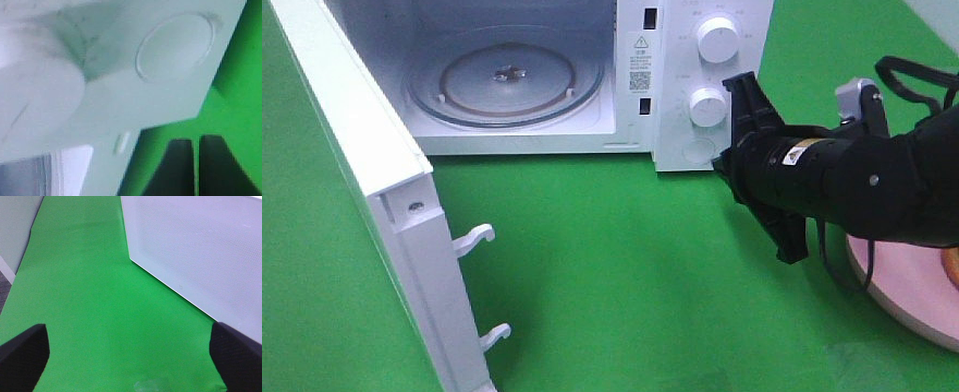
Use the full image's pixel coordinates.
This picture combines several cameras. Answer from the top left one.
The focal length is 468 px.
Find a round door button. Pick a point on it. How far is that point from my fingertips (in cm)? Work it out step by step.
Where the fingertips would meet: pixel (184, 172), depth ≈ 12.0 cm
Round door button: pixel (176, 43), depth ≈ 17.9 cm
Forward = object depth - fingertip depth = 17.9 - 12.0 = 5.9 cm
Right of the fingertips ≈ -0.3 cm
Down from the fingertips ≈ -3.4 cm
Distance = √(forward² + right² + down²) = √(5.9² + (-0.3)² + (-3.4)²) = 6.8 cm
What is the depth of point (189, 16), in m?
0.173
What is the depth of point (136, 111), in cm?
19.5
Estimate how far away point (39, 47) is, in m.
0.133
